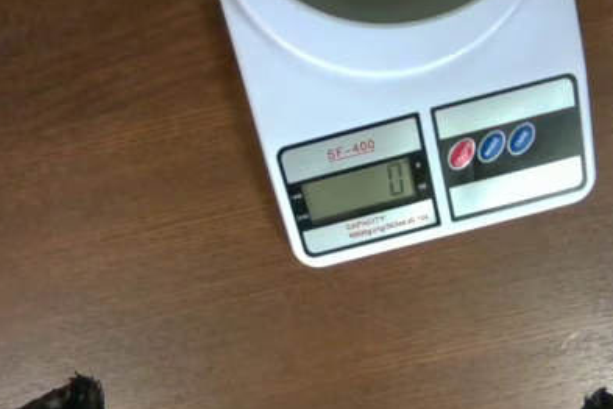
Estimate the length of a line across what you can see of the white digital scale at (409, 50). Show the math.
True size ≈ 15.2 cm
Opposite edges: (253, 114), (578, 32)
Size in pixels = sqrt((578 - 253)^2 + (114 - 32)^2) = 335 px
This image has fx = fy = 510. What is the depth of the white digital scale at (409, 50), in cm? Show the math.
Distance from the camera = focal length * true size / size in pixels = 510 * 15.2 / 335 = 23.1 cm
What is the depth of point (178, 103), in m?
0.252
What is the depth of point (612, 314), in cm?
27.7
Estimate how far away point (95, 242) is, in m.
0.264
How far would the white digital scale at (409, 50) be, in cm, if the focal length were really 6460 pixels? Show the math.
Distance from the camera = focal length * true size / size in pixels = 6460 * 15.2 / 335 = 293.1 cm
